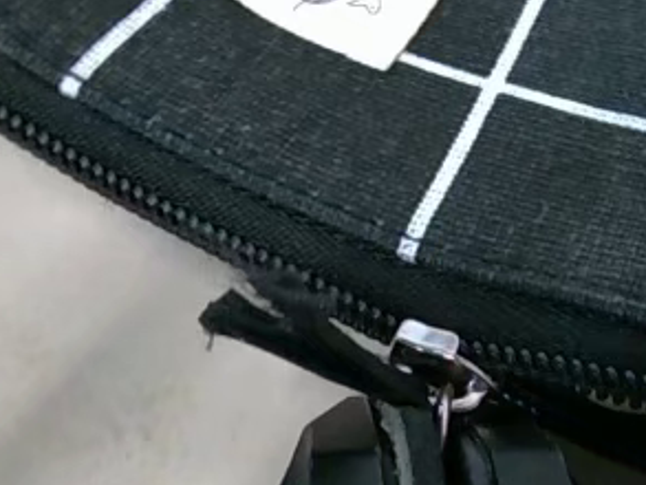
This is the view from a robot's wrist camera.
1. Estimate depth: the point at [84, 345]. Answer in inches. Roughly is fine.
5in
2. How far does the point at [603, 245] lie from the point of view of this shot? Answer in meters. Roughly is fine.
0.09m
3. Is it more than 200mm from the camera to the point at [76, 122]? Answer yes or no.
no
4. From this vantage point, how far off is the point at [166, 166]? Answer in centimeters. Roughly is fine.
10cm
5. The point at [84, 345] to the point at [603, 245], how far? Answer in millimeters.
76mm
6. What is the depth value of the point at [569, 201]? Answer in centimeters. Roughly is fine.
9cm
